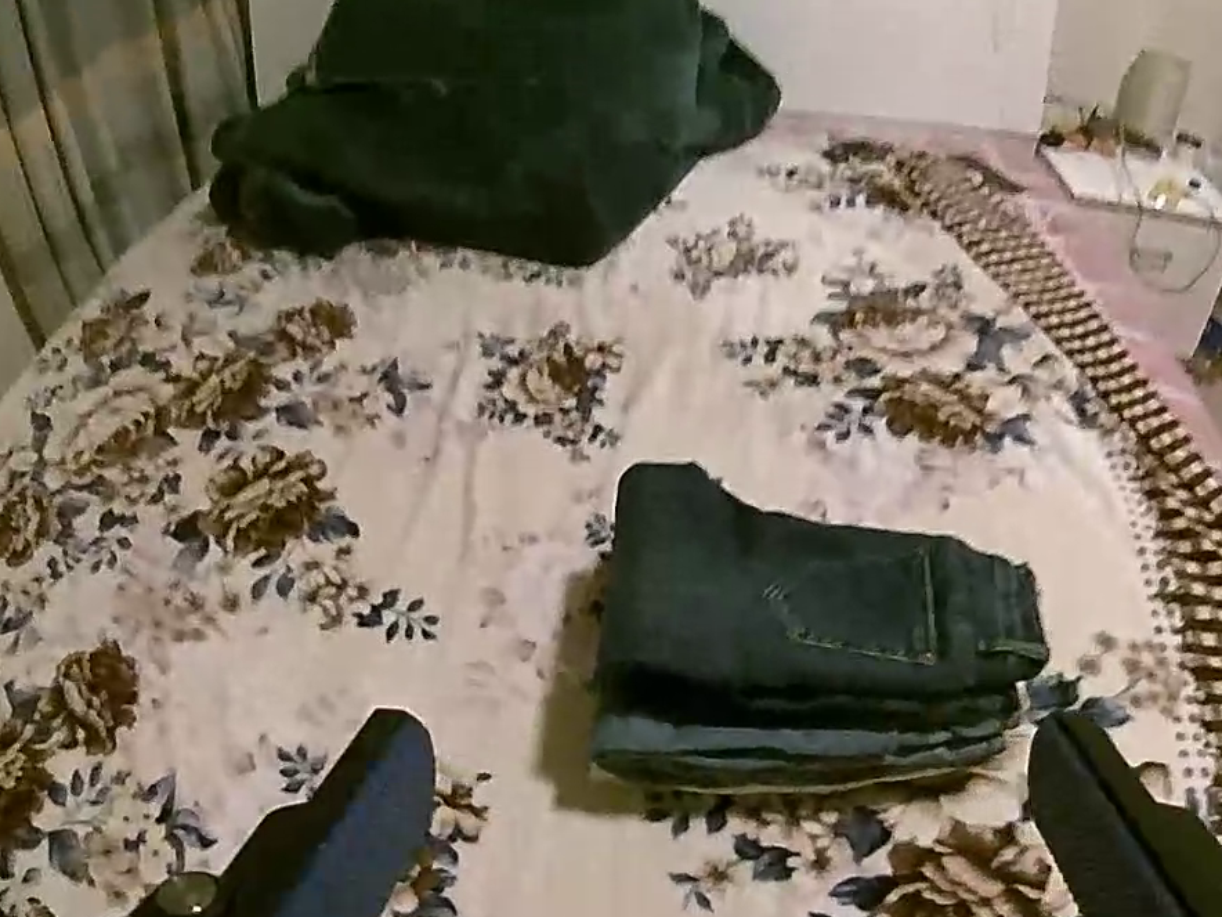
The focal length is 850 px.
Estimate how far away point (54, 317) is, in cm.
116.9
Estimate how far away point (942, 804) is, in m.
0.633
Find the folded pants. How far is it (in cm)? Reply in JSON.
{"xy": [821, 638], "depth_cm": 59.2}
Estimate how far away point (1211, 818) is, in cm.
60.9
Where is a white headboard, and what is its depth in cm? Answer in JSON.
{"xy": [860, 15], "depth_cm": 155.9}
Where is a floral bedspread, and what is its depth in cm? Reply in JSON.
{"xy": [445, 430], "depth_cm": 91.6}
